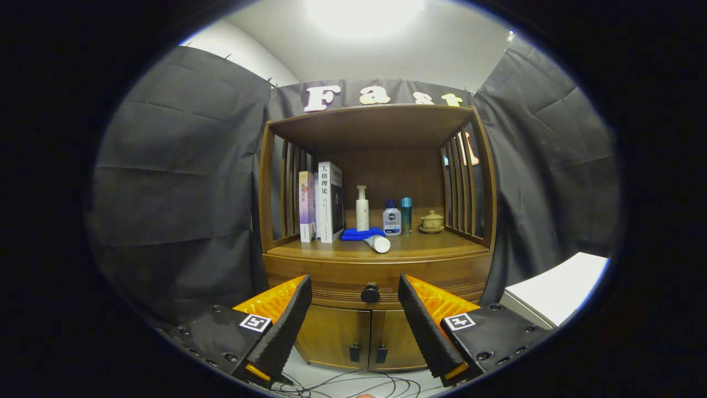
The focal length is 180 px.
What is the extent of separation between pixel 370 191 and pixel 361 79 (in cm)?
125.3

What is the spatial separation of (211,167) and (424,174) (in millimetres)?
1035

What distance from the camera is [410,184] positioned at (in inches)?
26.88

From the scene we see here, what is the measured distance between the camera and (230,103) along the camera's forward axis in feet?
2.426

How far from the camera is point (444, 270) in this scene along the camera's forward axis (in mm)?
323

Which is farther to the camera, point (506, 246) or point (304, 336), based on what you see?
point (506, 246)

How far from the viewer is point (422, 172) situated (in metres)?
0.676

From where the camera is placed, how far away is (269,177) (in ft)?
1.371

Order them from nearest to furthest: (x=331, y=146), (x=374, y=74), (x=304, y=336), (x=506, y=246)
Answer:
1. (x=304, y=336)
2. (x=331, y=146)
3. (x=506, y=246)
4. (x=374, y=74)

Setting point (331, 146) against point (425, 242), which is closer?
point (425, 242)

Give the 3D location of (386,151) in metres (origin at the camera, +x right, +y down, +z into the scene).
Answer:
(0.118, -0.258, 0.700)

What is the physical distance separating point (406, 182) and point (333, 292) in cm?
52.6

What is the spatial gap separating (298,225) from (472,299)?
0.561 m

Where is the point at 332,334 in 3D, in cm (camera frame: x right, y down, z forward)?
(-6.7, 39.1, 36.0)

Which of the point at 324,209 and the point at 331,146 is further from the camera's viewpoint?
the point at 331,146

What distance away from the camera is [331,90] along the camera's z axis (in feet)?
3.746

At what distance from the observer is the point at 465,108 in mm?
340

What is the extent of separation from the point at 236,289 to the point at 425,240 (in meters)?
0.959

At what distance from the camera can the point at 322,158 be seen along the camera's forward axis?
2.417 feet

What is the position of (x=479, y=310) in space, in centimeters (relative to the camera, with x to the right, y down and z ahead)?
(6.6, 6.5, 6.5)

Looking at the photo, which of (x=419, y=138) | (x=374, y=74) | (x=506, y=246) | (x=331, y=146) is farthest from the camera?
(x=374, y=74)

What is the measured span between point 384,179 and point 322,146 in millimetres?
280

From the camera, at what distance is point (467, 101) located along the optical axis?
1112mm
